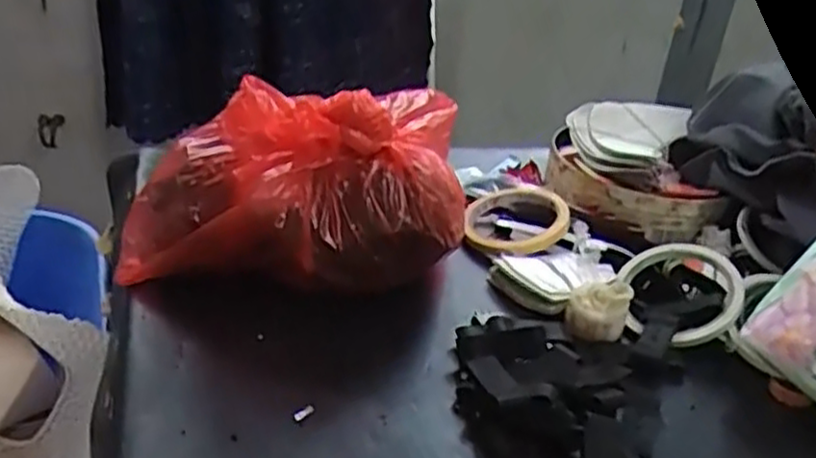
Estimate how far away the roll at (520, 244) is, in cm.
64.2
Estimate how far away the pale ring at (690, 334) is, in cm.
54.9
